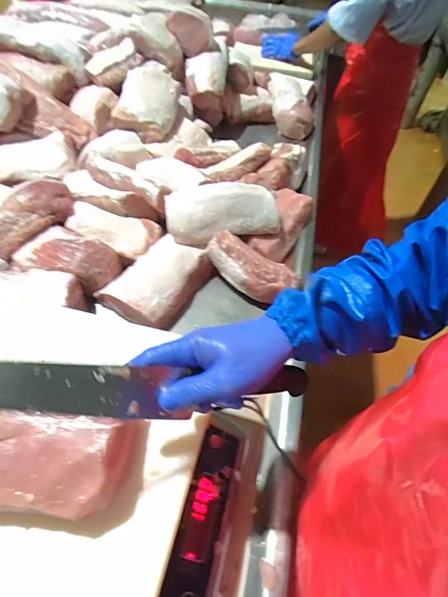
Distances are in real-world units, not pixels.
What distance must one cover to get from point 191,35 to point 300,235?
2.006 feet

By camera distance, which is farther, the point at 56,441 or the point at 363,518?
the point at 56,441

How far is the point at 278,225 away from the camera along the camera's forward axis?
698 millimetres

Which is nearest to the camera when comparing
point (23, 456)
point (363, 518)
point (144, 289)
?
point (363, 518)

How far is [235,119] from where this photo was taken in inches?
41.25

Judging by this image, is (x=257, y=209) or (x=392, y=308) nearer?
(x=392, y=308)

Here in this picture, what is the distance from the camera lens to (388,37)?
1131 mm

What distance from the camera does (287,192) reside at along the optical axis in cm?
78.9

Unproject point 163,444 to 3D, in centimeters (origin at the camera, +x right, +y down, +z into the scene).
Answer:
(-6.3, 15.1, 37.4)

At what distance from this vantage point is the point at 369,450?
26.9 centimetres

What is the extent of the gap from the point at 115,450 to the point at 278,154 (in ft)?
2.361

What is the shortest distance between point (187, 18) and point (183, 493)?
1076 millimetres

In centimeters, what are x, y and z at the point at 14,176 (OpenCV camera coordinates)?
(-45.9, -26.7, 79.4)

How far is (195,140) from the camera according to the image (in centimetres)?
84.6

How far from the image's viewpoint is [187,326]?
0.637 meters

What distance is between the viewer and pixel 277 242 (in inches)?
27.78

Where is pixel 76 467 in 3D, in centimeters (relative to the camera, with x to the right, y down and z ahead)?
(-12.8, 14.7, 31.5)

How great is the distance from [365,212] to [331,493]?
1579 millimetres

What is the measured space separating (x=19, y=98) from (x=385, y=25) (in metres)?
1.044

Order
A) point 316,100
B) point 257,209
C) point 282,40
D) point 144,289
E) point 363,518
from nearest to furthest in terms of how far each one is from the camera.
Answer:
point 363,518, point 144,289, point 257,209, point 316,100, point 282,40

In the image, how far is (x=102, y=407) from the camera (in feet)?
0.970

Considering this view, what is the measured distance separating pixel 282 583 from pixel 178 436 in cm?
21.0

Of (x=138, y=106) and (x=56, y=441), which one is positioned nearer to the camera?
(x=56, y=441)
